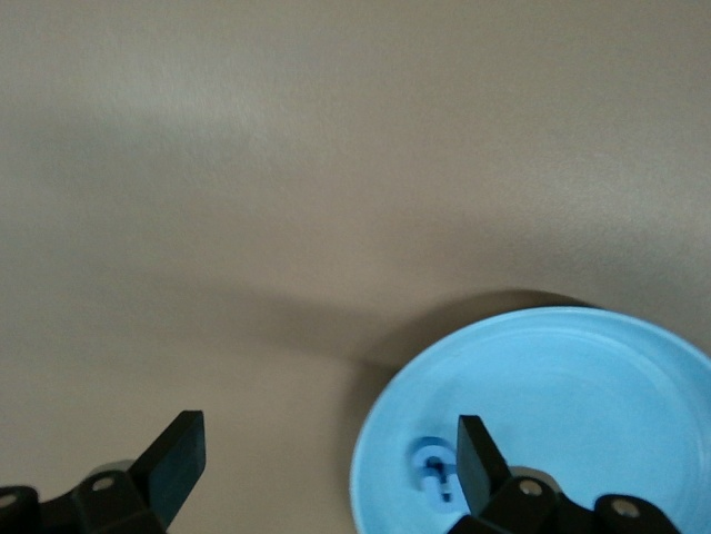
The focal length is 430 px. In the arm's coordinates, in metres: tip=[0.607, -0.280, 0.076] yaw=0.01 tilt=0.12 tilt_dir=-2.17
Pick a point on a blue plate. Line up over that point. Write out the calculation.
Blue plate: pixel (593, 397)
Going straight down, the gripper lands at: (350, 354)
Offset right in the picture ≈ 0.132 m
Offset up in the picture ≈ -0.021 m
Picture right, in the arm's axes = (cos(yaw), sin(yaw)) = (cos(0.01), sin(0.01)) = (1.000, 0.010)
Picture up, in the arm's axes = (-sin(yaw), cos(yaw)) = (-0.010, 1.000)
Move = offset right · picture right + offset up · picture up = 0.132 · (1.000, 0.010) + (-0.021) · (-0.010, 1.000) = (0.132, -0.020) m
Target = tip + move = (0.607, -0.280) + (0.132, -0.020) = (0.739, -0.300) m
Length of the move = √(0.132² + (-0.020)²) = 0.134 m
Lined up before moving (within 0.02 m)? 0.134 ≥ 0.02, so no
